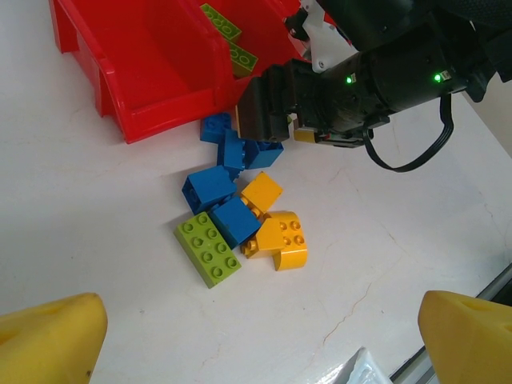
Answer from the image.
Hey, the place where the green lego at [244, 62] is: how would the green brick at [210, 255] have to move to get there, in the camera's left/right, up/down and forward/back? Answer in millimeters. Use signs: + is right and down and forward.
25, -227, 130
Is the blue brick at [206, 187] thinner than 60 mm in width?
yes
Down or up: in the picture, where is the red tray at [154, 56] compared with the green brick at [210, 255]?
up
